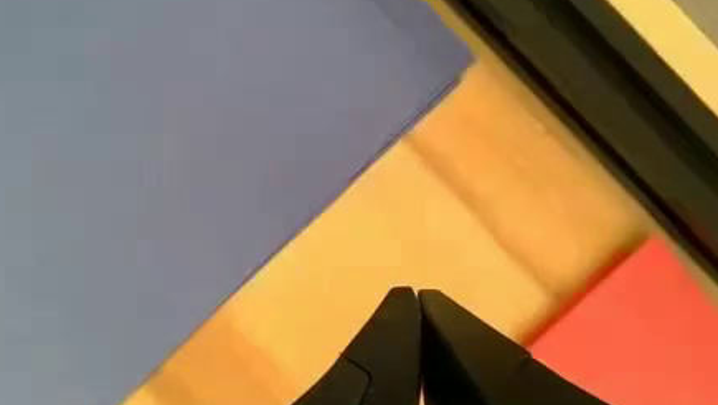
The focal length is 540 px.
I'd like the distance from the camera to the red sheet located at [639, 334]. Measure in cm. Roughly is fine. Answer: 14 cm.
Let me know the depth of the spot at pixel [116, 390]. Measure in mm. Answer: 137 mm.
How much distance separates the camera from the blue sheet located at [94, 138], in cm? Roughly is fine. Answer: 14 cm.
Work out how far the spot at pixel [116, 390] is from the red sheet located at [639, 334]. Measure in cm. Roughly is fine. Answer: 14 cm.
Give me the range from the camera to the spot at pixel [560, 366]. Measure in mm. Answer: 135 mm.
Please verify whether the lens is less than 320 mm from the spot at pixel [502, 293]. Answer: Yes.
